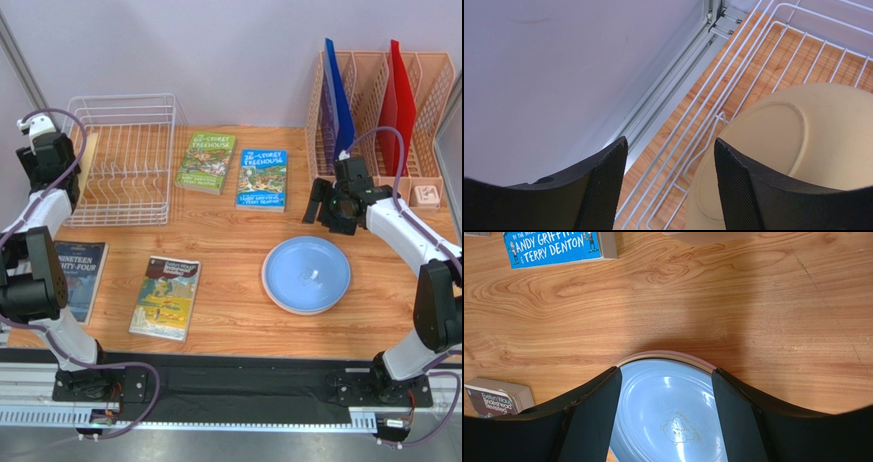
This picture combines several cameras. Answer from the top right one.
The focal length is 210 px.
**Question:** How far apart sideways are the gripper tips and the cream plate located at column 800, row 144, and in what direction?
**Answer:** Right by 7.3 centimeters

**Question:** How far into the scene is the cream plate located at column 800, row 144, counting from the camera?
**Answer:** 11.5 centimeters

